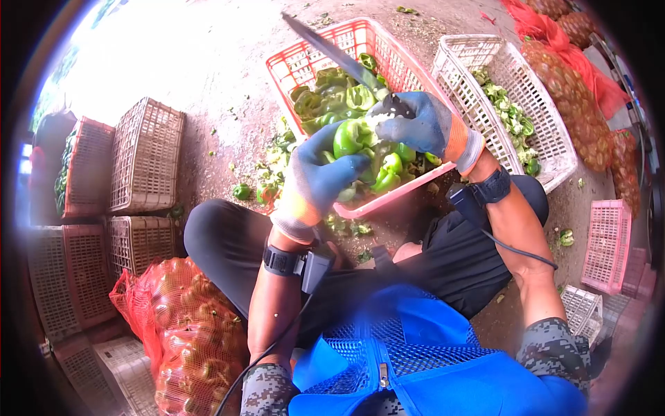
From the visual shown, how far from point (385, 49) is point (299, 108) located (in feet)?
1.029

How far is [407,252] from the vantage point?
0.579 meters

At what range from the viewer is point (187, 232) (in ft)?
0.940

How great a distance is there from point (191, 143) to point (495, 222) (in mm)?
1117

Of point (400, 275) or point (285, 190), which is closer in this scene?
point (285, 190)

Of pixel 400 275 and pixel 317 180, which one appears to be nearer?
pixel 317 180

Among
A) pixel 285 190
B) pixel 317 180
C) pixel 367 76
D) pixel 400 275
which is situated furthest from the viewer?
pixel 367 76

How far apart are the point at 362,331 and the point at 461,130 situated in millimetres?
342

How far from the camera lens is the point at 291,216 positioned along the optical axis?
0.242 m

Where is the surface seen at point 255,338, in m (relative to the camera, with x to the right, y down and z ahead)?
(-0.133, 0.184, 0.283)

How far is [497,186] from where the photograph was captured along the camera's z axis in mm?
214

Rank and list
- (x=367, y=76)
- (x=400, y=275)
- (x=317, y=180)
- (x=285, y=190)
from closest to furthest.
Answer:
1. (x=317, y=180)
2. (x=285, y=190)
3. (x=400, y=275)
4. (x=367, y=76)

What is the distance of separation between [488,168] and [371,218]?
491mm

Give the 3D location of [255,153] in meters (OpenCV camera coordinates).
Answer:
(-0.313, -0.259, 0.729)

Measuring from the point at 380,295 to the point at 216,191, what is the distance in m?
0.730

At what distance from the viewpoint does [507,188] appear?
0.212 meters

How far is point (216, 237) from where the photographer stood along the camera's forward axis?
288 millimetres

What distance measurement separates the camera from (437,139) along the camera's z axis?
211 millimetres

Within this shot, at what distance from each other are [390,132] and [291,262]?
20.2 cm

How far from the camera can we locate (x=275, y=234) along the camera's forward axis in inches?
10.09

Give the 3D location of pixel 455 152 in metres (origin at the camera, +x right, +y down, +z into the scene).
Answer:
(0.138, -0.083, 0.219)

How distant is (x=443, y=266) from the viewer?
1.094 ft
